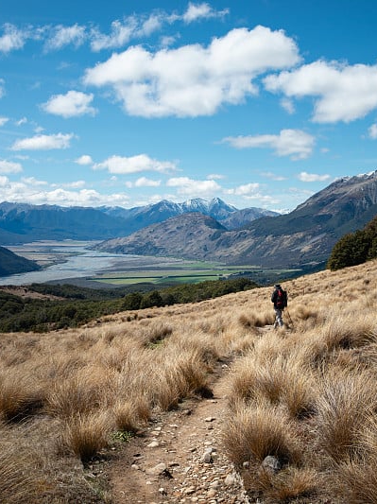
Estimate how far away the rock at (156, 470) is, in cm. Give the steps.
Edge pixels: (145, 471), (171, 473)
Actual size ~ 31.7 cm
Apparent size = sqrt((171 - 145)**2 + (473 - 471)**2) = 26 px
Focal length ~ 350 px
Distance from the camera = focal length * actual size / apparent size = 350 * 31.7 / 26 = 426.7 cm
